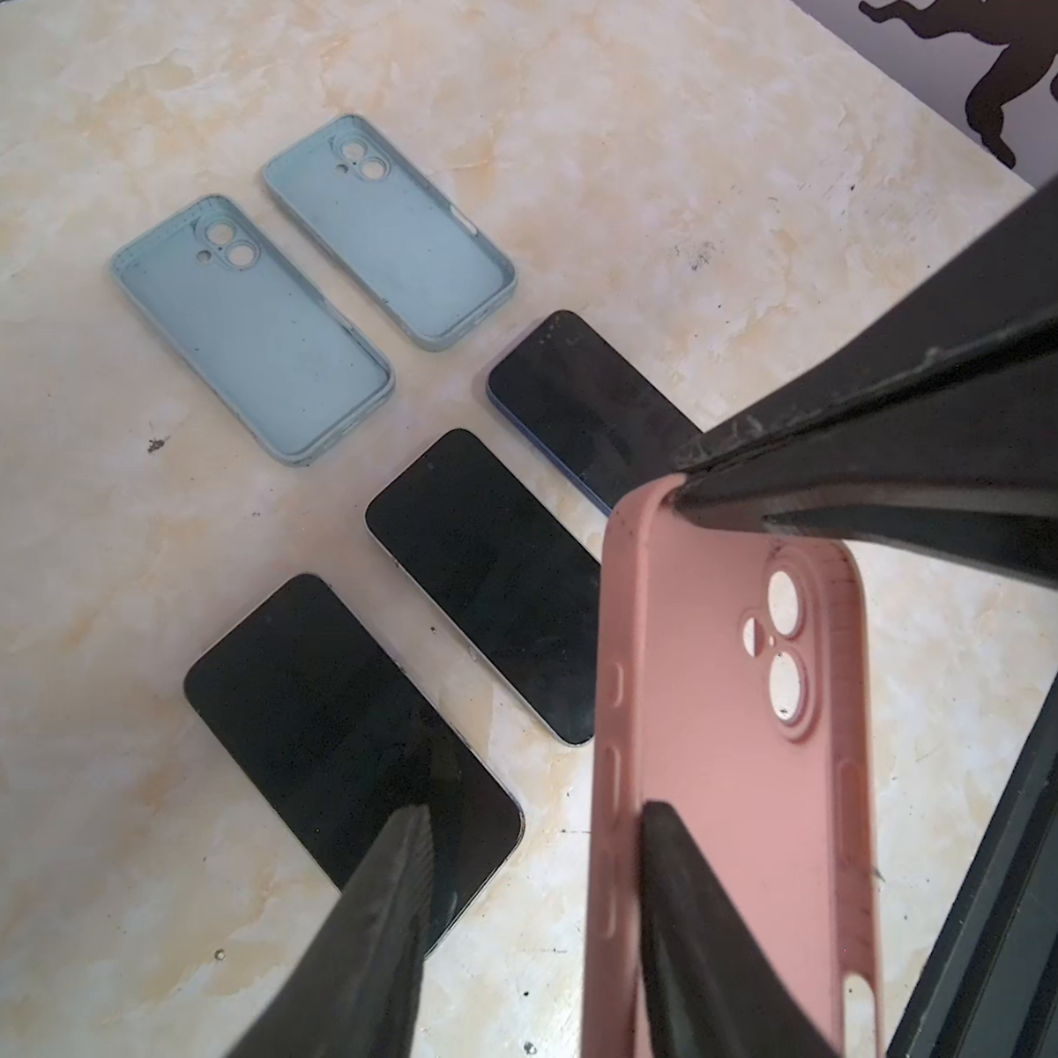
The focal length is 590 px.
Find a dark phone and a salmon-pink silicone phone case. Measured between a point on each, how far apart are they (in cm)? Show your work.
Dark phone: at (573, 394), depth ≈ 31.9 cm
Salmon-pink silicone phone case: at (761, 777), depth ≈ 11.5 cm
Gap across the image ≈ 10.7 cm
Depth gap = 31.9 − 11.5 = 20.4 cm
Straight-line distance = √(gap across the image² + depth gap²) = √(10.7² + 20.4²) = 23.0 cm
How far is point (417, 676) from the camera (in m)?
0.271
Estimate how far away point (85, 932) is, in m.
0.222
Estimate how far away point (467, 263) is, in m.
0.347
